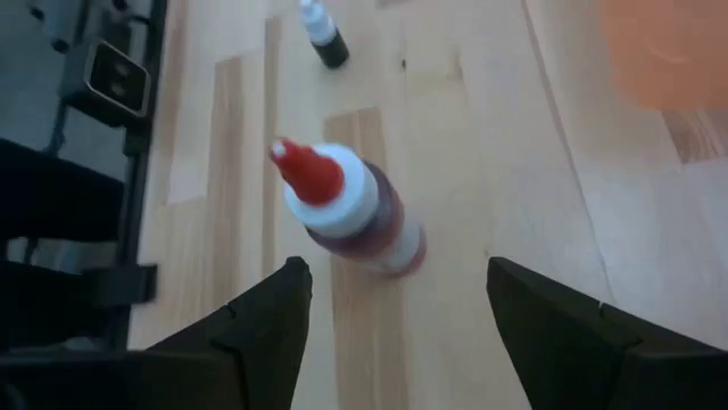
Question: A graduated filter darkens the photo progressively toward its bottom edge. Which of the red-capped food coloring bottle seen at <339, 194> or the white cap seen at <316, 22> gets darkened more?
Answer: the red-capped food coloring bottle

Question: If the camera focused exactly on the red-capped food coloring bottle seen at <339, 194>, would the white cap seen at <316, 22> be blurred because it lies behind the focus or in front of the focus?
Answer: behind the focus

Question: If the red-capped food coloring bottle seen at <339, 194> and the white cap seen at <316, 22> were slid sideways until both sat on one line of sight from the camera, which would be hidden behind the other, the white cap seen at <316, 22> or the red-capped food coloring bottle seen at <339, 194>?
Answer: the white cap

